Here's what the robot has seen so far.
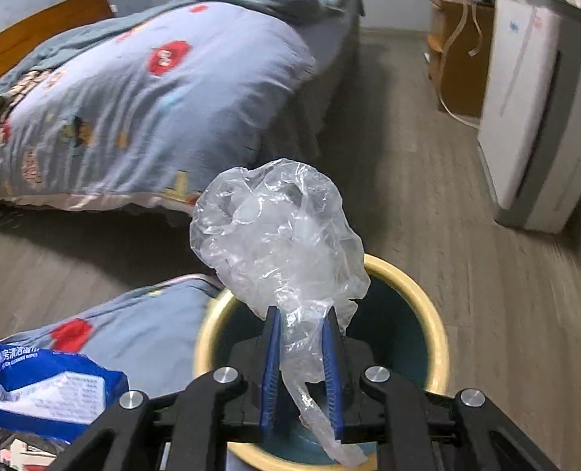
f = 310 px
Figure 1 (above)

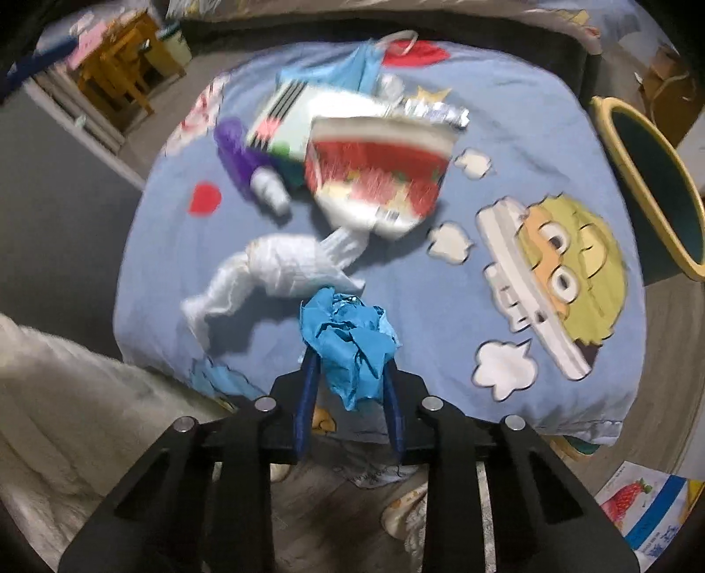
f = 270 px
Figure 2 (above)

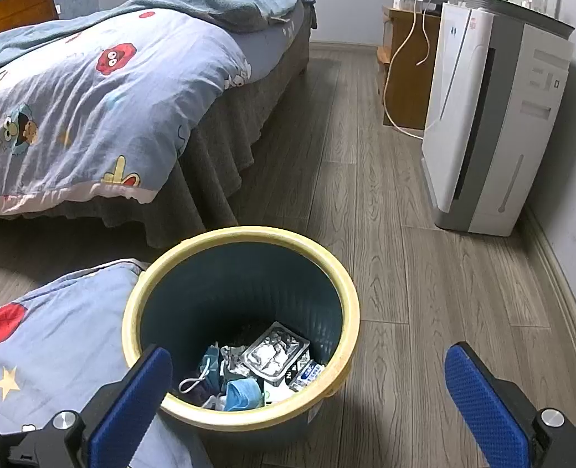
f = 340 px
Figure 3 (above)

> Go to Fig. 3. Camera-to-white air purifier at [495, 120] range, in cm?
Depth: 61.5cm.
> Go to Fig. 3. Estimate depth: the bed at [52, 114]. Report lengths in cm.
It's 52.9cm away.
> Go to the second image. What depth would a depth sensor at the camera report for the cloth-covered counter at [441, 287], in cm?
About 16.5cm from the camera.
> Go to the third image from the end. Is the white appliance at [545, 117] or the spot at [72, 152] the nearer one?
The white appliance at [545, 117] is closest.
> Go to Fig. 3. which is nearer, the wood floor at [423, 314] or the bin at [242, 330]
The bin is in front.
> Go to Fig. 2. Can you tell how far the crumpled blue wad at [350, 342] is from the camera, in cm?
Its depth is about 11.3cm.
